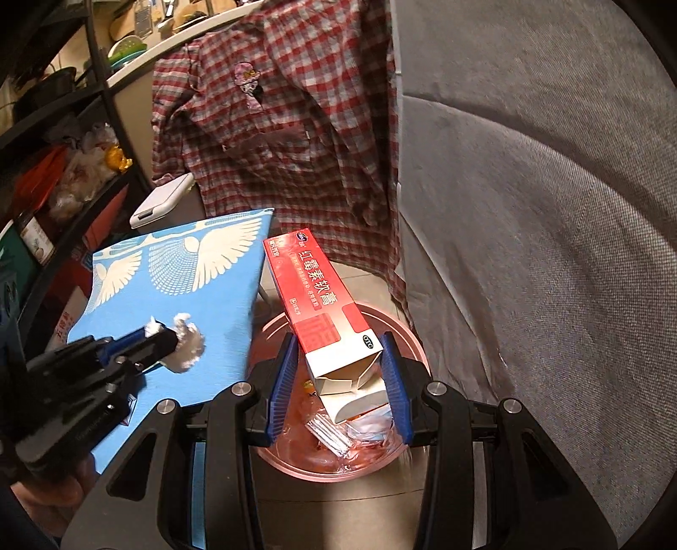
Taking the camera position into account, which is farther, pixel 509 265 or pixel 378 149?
pixel 378 149

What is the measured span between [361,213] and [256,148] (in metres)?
0.350

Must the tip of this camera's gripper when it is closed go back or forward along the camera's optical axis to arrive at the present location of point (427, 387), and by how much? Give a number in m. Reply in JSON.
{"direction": "back", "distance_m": 0.052}

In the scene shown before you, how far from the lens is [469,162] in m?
0.175

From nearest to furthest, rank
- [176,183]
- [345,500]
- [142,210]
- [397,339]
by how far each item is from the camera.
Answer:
[397,339], [345,500], [142,210], [176,183]

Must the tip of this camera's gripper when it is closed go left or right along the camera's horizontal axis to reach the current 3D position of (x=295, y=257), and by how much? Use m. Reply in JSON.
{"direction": "left", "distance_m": 0.027}

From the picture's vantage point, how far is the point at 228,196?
0.802 metres

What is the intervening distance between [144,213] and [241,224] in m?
0.414

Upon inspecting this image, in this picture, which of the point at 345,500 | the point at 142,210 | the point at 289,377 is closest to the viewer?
the point at 289,377

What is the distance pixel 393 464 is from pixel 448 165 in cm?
52.3

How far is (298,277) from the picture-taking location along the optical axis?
143 millimetres

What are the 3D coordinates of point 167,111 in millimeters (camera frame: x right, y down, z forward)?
(-498, -485, 518)

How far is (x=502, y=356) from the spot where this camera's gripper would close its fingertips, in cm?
12.8

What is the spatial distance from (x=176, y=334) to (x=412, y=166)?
331mm

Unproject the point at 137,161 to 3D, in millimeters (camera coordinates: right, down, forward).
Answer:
(-720, -416, 652)

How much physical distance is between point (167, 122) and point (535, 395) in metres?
0.938

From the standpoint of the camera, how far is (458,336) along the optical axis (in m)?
0.256

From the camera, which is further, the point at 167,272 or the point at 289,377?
the point at 167,272

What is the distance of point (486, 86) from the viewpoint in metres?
0.115

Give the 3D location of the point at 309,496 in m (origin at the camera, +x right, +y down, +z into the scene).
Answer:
(-0.059, 0.446, 0.387)

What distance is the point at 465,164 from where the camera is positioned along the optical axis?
183 millimetres

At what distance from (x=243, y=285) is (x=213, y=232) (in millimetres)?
177

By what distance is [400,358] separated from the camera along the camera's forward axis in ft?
0.324

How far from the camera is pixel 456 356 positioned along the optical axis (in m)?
0.264

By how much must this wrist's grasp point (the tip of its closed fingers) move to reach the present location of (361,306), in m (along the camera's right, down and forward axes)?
(0.031, 0.004, 0.234)

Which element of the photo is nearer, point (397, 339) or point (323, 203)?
point (397, 339)

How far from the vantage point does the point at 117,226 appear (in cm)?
65.9
